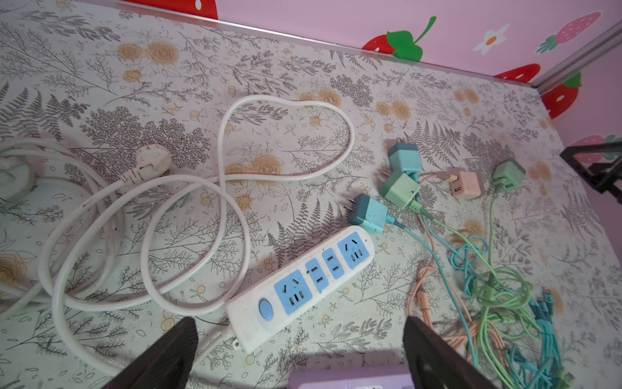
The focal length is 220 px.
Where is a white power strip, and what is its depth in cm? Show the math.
Location: (299, 289)
Endpoints: (232, 331), (368, 234)
Size in the image = √((368 − 232)² + (331 − 234)²) = 167 px
Physical size ≈ 18.5 cm
Depth = focal length × physical size ÷ size in the image = 220 × 18.5 ÷ 167 = 24.4 cm
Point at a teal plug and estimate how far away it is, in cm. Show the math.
Location: (369, 214)
Endpoints: (351, 206), (386, 222)
Size in the image = √((386 − 351)² + (222 − 206)²) = 38 px
Physical size ≈ 5.0 cm
Depth = focal length × physical size ÷ size in the image = 220 × 5.0 ÷ 38 = 28.9 cm
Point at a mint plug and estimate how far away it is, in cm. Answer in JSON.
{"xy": [400, 189], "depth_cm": 31.3}
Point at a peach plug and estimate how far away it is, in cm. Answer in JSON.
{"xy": [466, 183], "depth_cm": 35.6}
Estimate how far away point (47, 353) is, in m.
0.195
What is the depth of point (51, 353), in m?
0.196
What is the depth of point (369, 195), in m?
0.332
